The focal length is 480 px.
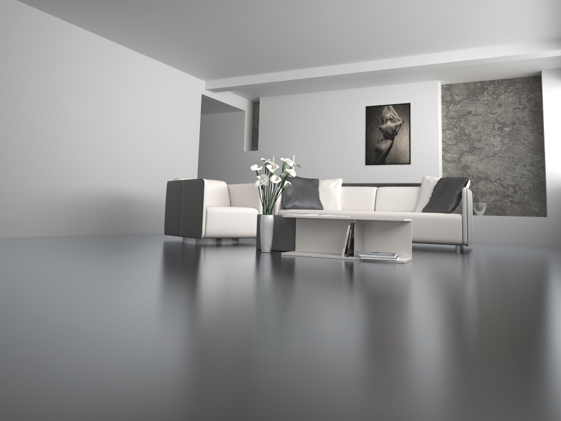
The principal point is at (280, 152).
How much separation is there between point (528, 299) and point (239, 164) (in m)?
7.39

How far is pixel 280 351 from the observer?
1150mm

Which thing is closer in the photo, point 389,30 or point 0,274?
point 0,274

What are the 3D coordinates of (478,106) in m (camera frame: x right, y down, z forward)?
(3.12, -0.73, 7.61)

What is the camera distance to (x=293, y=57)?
677 centimetres

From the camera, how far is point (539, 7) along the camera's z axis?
4.95 meters

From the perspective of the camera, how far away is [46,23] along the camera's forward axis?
546 cm

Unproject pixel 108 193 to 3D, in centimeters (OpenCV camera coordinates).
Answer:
(-221, 53, 618)

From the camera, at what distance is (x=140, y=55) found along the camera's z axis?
6.78 meters

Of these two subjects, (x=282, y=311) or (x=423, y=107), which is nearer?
(x=282, y=311)

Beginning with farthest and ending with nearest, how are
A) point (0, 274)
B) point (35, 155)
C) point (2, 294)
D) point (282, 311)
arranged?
point (35, 155)
point (0, 274)
point (2, 294)
point (282, 311)

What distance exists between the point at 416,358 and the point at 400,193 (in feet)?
16.2

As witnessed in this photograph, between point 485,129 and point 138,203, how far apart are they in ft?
17.5

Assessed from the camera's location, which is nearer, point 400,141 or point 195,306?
point 195,306

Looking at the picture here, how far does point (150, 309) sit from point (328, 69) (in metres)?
5.90

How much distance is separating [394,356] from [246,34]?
206 inches

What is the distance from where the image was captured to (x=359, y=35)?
586 centimetres

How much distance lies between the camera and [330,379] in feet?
3.16

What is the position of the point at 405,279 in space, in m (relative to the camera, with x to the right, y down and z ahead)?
(0.65, 0.67, 2.53)

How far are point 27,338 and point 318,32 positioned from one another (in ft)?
16.7

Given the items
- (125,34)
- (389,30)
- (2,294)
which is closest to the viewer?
(2,294)

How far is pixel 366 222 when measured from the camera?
3.87m

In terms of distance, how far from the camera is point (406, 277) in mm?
2653
